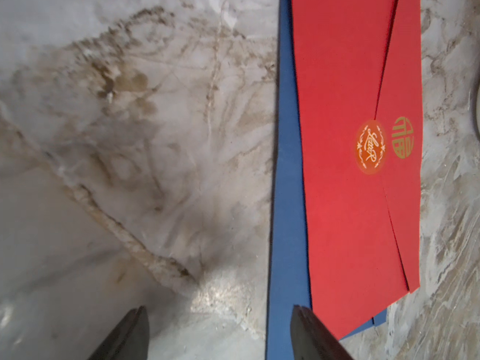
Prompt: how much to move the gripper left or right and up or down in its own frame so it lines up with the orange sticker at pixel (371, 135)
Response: The alignment correction needed for the orange sticker at pixel (371, 135) in the end effector's frame is 9.5 centimeters right and 4.2 centimeters up.

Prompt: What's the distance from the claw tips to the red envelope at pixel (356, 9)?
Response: About 17.1 centimeters from the red envelope at pixel (356, 9).

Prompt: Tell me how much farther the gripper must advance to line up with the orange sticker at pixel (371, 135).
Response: 8.7 centimeters or so.

